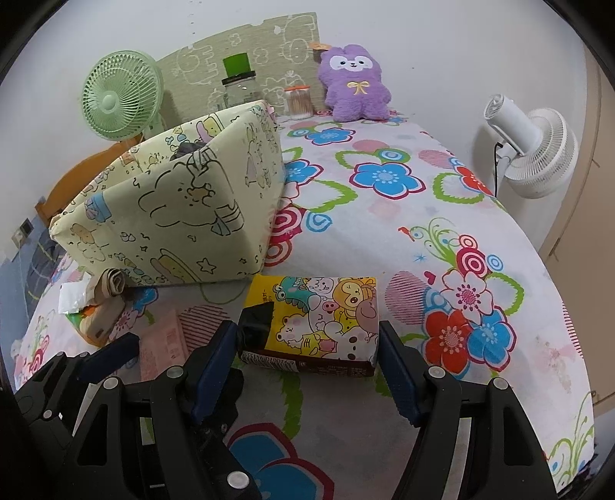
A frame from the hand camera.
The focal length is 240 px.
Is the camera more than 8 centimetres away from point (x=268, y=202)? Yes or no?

Yes.

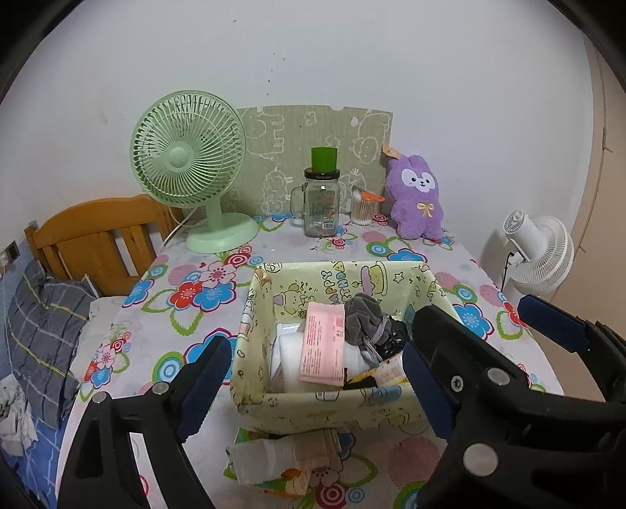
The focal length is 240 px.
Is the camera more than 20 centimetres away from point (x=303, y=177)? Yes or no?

Yes.

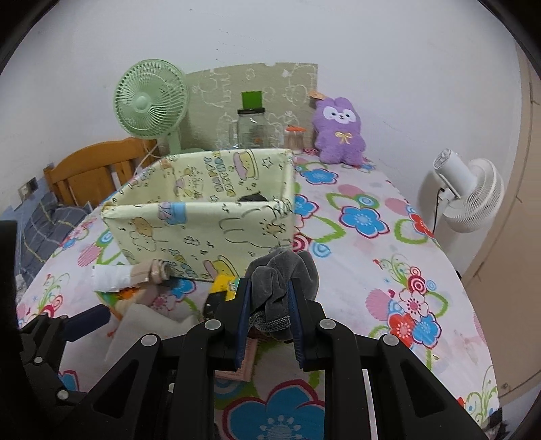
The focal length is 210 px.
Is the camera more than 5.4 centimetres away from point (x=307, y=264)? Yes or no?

Yes.

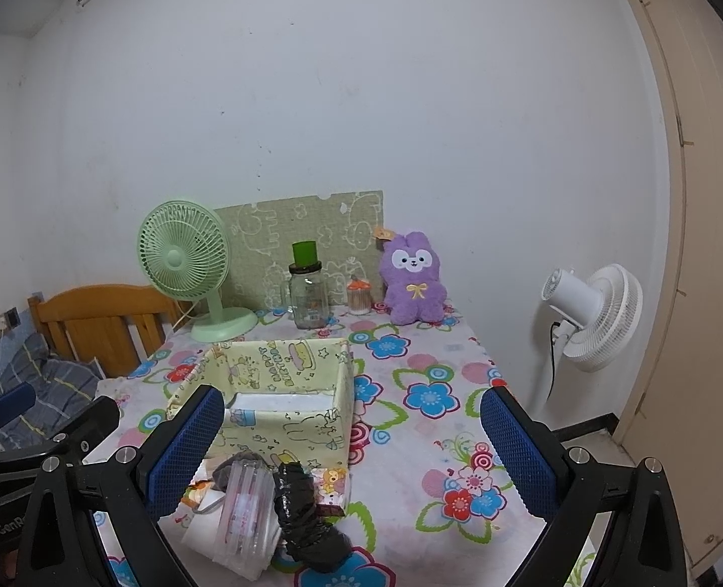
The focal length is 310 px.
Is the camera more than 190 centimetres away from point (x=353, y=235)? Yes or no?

No.

